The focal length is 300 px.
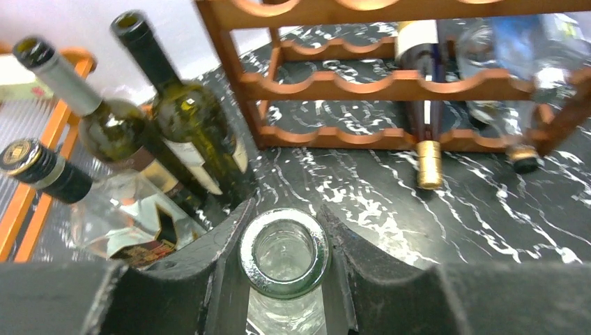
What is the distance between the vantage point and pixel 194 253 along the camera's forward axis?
0.081m

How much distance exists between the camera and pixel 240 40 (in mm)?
637

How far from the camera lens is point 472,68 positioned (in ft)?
1.613

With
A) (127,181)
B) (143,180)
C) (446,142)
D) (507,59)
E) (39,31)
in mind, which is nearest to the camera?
(127,181)

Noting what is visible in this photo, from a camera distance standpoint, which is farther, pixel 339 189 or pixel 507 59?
pixel 339 189

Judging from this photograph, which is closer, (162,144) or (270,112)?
(162,144)

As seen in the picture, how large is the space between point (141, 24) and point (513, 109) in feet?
1.493

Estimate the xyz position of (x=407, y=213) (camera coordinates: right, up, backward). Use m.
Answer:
(0.164, -0.060, -0.420)

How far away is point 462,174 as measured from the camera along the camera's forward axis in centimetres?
43.5

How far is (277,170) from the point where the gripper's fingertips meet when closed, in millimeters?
337

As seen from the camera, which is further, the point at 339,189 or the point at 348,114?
the point at 348,114

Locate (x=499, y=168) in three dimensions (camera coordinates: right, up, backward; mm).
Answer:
(302, 3, -430)

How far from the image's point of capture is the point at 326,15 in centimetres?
28.8

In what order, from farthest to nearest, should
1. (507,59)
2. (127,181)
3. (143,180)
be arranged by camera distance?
(507,59), (143,180), (127,181)

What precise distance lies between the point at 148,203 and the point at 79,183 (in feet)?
0.216

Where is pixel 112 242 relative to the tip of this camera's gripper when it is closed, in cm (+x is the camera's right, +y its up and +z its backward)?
(-15.5, -4.6, -11.5)

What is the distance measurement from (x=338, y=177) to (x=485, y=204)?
0.204 metres

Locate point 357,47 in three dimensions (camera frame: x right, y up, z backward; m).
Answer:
(0.126, 0.232, -0.565)

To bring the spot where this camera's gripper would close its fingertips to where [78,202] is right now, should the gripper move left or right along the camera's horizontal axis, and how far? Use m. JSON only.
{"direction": "left", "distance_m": 0.165}

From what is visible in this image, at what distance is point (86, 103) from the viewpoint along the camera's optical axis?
282 mm

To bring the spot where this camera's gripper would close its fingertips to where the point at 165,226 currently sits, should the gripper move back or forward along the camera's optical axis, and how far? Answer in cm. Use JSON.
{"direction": "forward", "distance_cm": 15.5}

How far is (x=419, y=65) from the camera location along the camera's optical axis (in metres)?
0.454

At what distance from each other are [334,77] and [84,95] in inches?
10.36

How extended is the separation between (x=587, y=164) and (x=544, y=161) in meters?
0.050

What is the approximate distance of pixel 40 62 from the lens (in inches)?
9.42

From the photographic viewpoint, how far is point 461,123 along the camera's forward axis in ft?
1.562

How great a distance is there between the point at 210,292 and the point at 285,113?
0.493 metres
